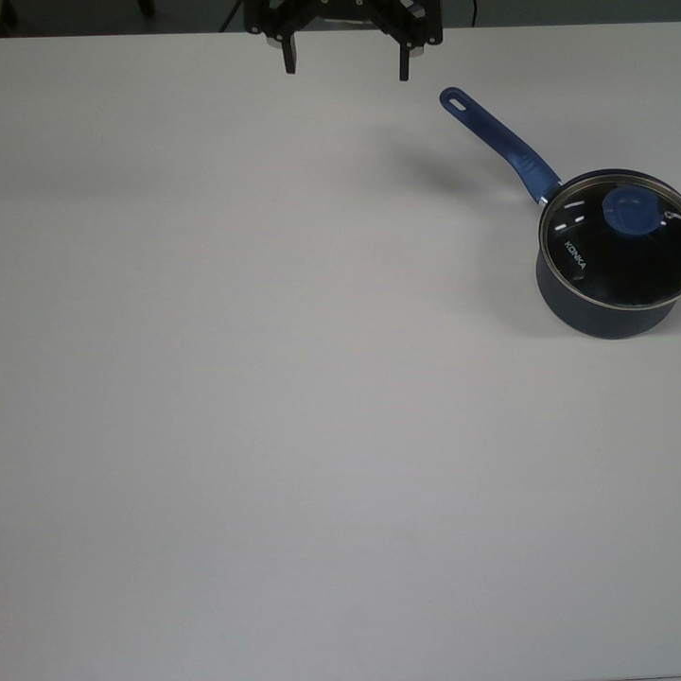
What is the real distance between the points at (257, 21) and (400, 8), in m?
0.109
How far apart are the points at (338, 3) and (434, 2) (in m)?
0.072
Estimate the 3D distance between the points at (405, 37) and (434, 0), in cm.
4.3
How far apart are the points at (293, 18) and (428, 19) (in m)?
0.101
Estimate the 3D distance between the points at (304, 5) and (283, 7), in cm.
4.1
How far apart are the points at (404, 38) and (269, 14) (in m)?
0.105
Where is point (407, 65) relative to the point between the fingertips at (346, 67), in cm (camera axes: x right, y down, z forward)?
5.1, 0.2, -1.2
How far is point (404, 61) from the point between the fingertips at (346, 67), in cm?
5.4
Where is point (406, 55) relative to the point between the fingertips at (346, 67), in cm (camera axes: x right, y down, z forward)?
5.1, -0.1, -2.8
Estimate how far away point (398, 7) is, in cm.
64.9
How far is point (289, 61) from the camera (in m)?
0.680
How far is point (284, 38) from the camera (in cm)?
65.7
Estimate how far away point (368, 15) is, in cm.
62.8
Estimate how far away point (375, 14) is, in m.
0.627
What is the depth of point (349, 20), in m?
0.641
